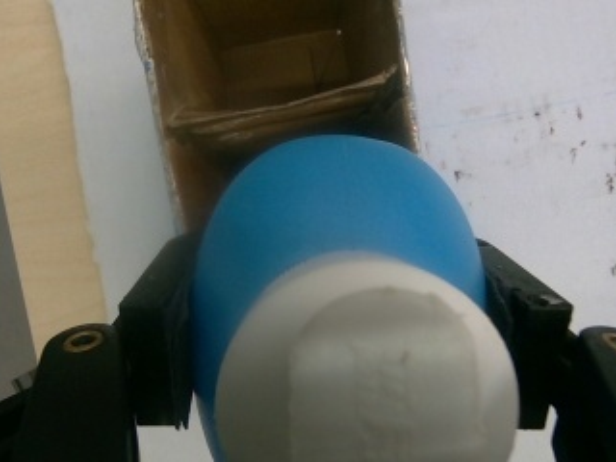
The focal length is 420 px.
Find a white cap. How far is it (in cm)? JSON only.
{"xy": [368, 376], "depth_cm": 5.6}
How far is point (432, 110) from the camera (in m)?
0.329
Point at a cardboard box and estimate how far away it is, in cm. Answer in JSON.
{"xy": [272, 72], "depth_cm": 33.1}
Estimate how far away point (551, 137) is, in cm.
32.4
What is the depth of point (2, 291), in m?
1.078
